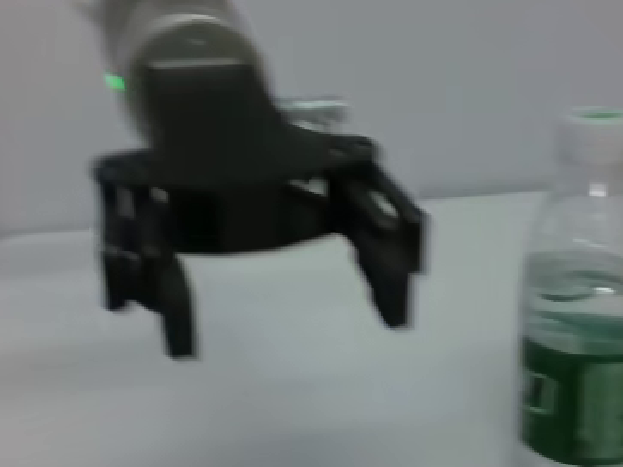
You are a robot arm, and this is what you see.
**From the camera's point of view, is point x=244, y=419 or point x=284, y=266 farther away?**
I'd go with point x=284, y=266.

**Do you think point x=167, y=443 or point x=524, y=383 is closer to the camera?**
Looks like point x=524, y=383.

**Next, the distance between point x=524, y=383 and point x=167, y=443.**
Approximately 18.6cm.

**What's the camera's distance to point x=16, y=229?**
Estimated at 85.5cm.

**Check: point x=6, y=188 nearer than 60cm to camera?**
no

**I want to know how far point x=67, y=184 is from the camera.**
Looks like 85.4cm.

